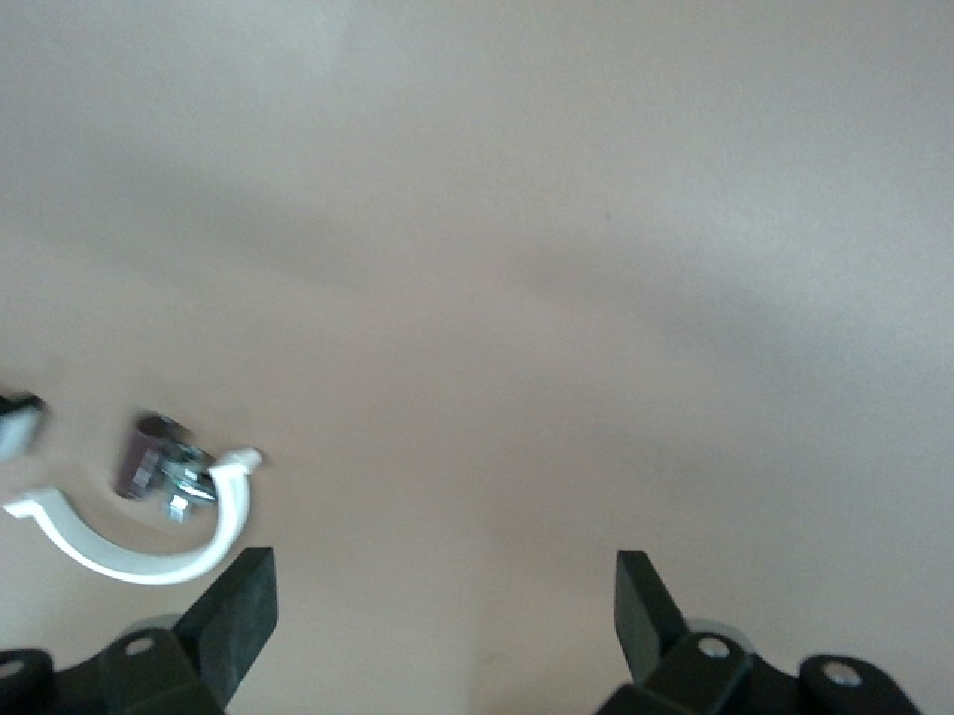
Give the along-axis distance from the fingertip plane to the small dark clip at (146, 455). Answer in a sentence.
To be level with the small dark clip at (146, 455), the gripper must still advance 9.7 inches.
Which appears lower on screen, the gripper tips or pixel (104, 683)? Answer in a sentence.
Pixel (104, 683) is lower in the picture.
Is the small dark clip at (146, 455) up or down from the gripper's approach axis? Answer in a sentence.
For pointing at the small dark clip at (146, 455), the required vertical shift in the gripper's frame is down.
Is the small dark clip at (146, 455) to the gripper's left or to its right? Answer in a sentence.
With the gripper as reference, the small dark clip at (146, 455) sits to the left.
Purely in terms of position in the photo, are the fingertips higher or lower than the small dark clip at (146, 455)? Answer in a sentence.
In the photo, the fingertips appear lower than the small dark clip at (146, 455).
